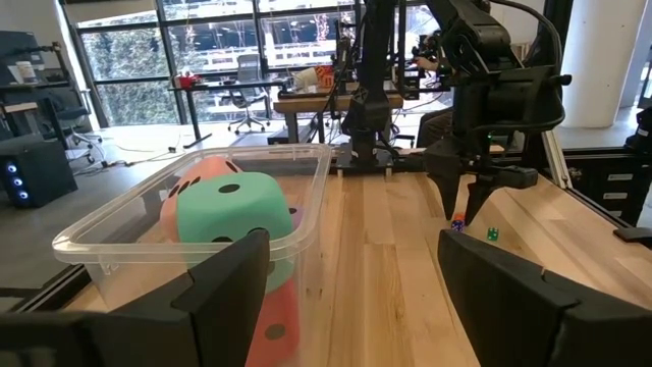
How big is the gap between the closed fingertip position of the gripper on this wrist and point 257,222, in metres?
0.14

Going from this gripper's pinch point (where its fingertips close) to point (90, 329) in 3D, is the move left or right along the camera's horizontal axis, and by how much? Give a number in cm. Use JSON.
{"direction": "left", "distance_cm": 3.6}

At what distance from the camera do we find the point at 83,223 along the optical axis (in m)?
0.25

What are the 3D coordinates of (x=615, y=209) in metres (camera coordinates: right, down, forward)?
(0.627, 0.050, 0.710)

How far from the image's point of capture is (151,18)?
13.160 feet

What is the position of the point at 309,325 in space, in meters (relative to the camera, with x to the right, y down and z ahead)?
(-0.019, 0.142, 0.336)

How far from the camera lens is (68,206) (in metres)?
2.85

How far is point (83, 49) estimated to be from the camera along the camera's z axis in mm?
4227

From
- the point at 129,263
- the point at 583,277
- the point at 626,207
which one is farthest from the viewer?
the point at 626,207

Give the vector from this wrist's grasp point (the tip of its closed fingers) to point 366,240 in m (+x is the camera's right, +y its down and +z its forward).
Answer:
(0.046, 0.060, 0.376)

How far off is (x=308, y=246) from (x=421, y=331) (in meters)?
0.17

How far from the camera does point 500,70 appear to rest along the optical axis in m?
0.41

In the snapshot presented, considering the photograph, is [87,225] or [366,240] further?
[366,240]

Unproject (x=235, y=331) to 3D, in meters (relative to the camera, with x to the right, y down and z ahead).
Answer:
(-0.022, 0.034, 0.076)

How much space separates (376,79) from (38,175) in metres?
3.48

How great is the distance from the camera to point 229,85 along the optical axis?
3899 mm

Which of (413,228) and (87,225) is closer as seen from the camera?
(87,225)

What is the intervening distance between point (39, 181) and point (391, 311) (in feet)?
12.01

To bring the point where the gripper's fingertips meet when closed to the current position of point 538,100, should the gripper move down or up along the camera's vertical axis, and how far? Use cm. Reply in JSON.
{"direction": "up", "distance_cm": 11.9}

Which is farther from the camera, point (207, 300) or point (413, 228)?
point (413, 228)

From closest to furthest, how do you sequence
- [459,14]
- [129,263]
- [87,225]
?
[129,263] < [87,225] < [459,14]

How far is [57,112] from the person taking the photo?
3554 mm

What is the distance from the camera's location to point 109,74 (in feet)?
14.16

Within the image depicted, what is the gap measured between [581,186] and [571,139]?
3306mm

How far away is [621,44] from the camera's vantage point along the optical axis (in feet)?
10.95

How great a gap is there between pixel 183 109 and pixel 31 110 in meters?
1.55

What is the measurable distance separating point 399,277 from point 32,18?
17.670 ft
